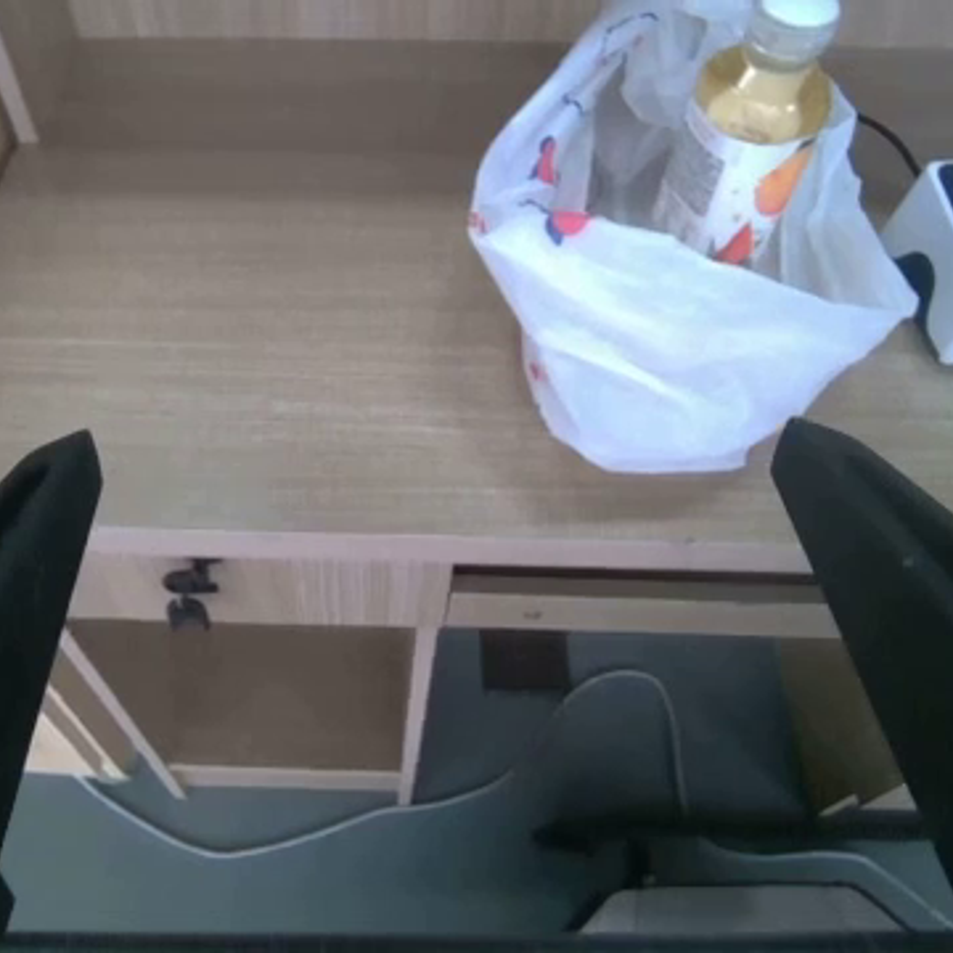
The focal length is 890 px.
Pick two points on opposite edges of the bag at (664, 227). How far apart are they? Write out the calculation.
Physical span ≈ 23.1 cm
Edges: (540, 88), (815, 396)
Span in pixels = sqrt((815 - 540)^2 + (396 - 88)^2) = 413 px
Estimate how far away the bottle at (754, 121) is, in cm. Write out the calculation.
Physical span ≈ 6.4 cm
Edges: (694, 96), (812, 145)
Span in pixels = sqrt((812 - 694)^2 + (145 - 96)^2) = 128 px
Distance from the camera = focal length * physical span / span in pixels = 890 * 6.4 / 128 = 44.5 cm
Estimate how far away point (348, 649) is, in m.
1.057
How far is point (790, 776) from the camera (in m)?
1.091
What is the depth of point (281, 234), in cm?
58.8
